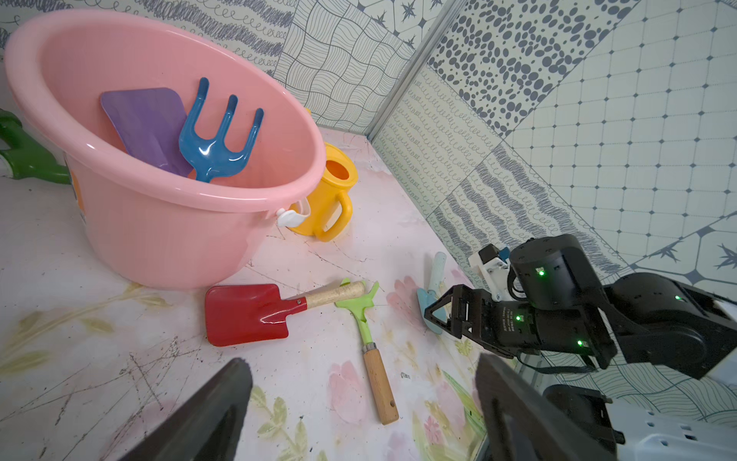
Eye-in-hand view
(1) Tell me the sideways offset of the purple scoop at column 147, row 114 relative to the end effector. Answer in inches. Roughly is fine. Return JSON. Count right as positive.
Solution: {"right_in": -9}
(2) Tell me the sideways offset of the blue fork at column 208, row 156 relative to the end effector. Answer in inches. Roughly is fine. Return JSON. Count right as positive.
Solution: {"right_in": -7}
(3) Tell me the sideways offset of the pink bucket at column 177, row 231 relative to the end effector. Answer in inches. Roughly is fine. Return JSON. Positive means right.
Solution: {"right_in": -6}
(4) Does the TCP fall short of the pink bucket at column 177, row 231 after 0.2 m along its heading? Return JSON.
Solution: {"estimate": false}
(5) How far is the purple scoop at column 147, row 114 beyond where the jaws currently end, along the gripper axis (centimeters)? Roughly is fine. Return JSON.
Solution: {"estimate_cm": 22}
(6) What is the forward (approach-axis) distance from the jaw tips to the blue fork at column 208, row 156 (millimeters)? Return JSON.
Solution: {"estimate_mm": 229}
